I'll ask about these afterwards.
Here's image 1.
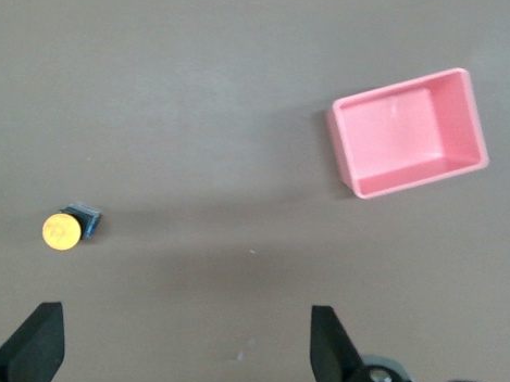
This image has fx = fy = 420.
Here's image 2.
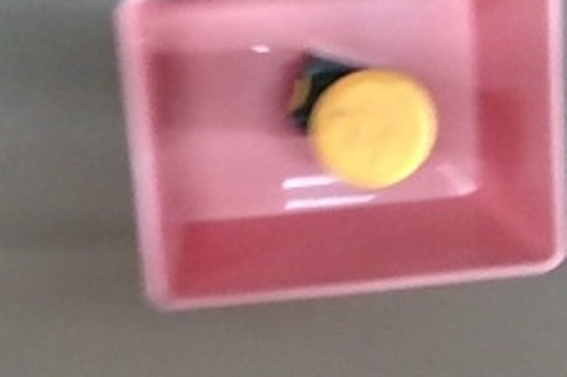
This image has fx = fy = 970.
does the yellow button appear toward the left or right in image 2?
right
